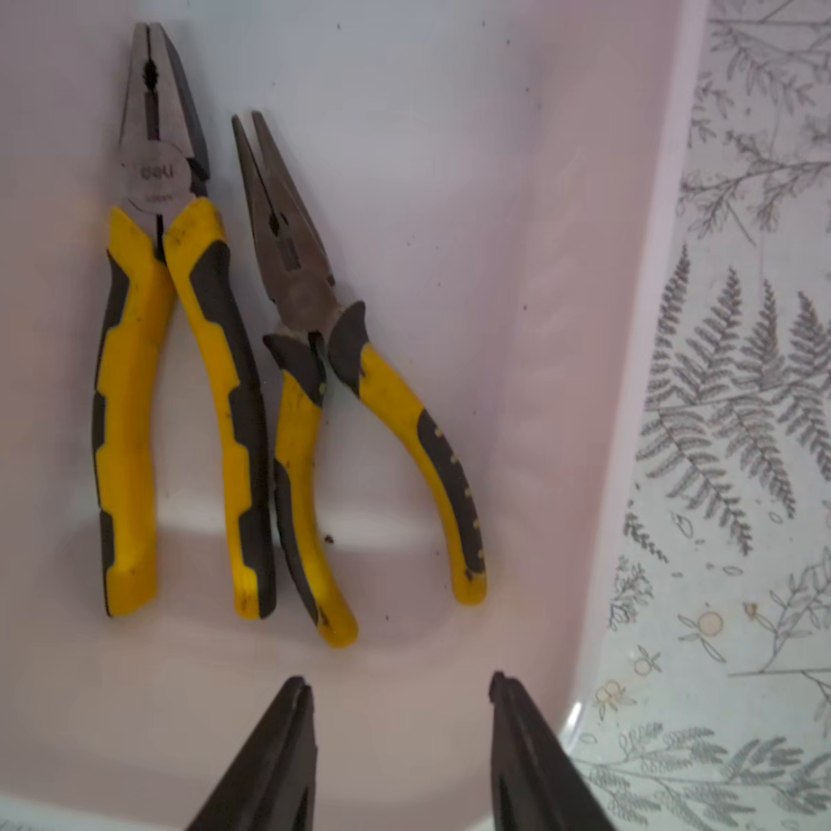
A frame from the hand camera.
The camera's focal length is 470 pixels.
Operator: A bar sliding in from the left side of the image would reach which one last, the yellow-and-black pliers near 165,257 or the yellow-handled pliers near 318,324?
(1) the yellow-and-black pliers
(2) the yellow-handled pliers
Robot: (2)
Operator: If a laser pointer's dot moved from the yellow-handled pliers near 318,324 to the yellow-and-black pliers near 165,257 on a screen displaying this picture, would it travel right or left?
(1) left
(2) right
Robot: (1)
